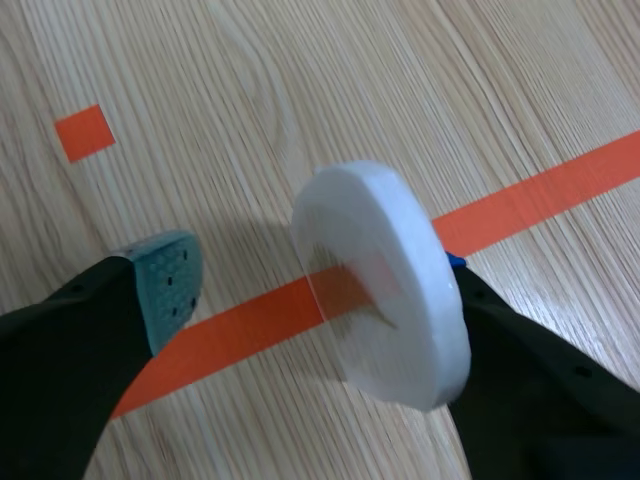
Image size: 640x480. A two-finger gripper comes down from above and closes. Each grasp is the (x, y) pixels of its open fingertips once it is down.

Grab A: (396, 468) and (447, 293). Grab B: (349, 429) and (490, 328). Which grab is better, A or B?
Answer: B

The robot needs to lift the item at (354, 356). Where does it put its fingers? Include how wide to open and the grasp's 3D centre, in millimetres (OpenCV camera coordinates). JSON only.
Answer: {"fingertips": [[299, 164], [440, 422]], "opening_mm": 78, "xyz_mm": [11, 13, 105]}

